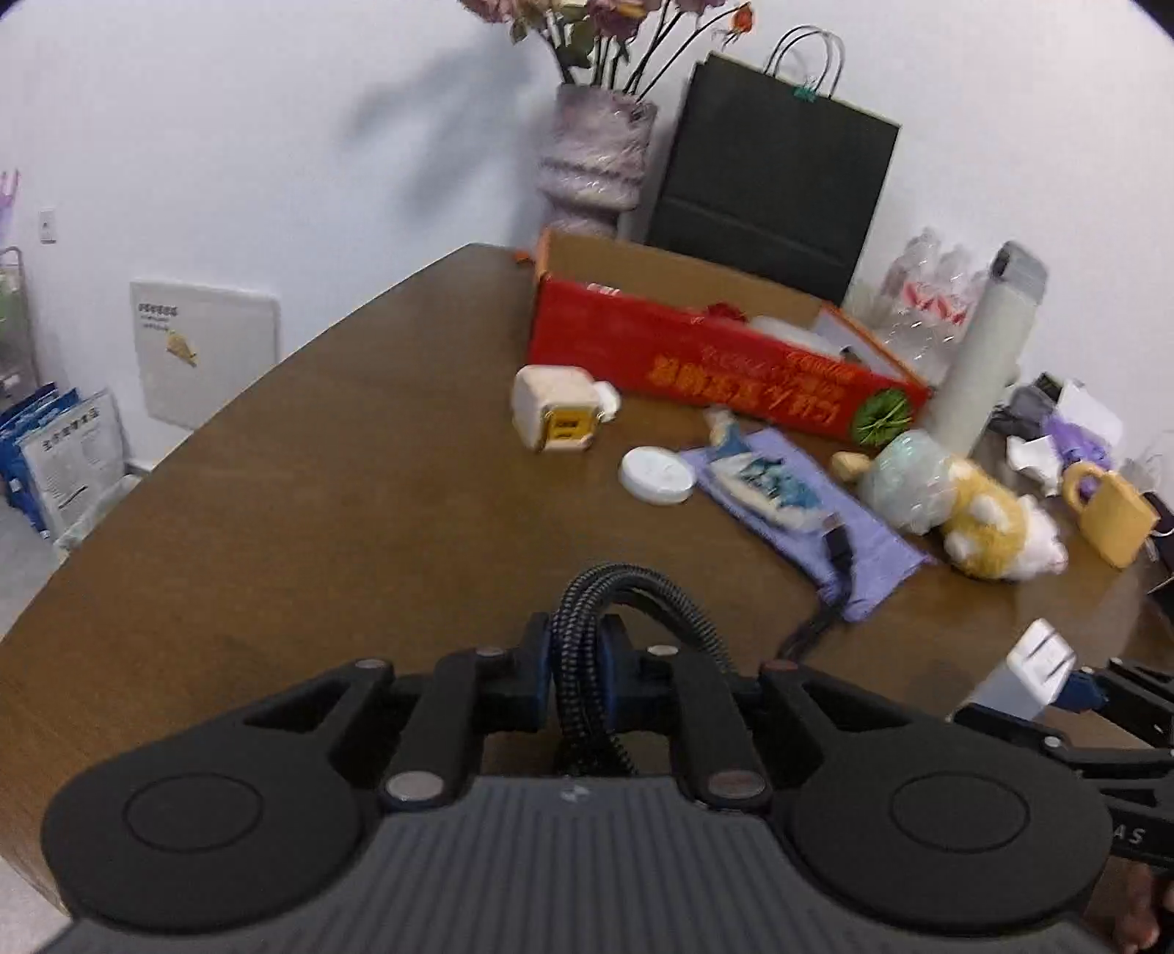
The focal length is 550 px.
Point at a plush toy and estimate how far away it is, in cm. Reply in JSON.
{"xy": [996, 534], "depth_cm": 27.2}
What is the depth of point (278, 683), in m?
0.156
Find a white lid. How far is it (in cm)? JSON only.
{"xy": [654, 475], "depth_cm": 29.0}
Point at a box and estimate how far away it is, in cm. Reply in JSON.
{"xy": [629, 312], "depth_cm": 34.7}
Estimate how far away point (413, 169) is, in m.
0.680
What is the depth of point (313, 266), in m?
0.778
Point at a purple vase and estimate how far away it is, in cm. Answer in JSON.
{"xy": [596, 147], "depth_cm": 53.4}
